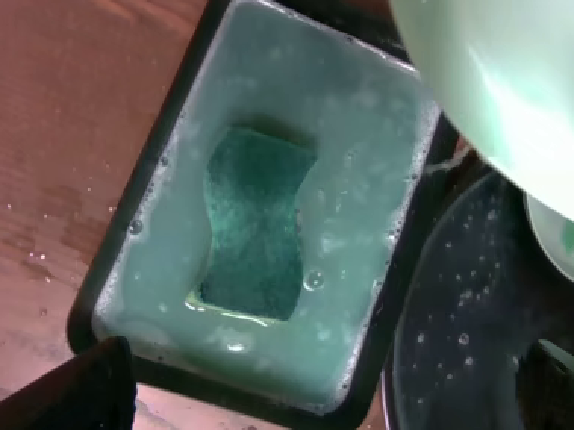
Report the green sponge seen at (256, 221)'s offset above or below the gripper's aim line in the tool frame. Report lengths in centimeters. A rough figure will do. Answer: down: 9cm
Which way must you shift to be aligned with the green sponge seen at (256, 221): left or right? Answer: left
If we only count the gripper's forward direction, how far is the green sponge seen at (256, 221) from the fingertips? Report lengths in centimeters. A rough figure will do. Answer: approximately 21cm
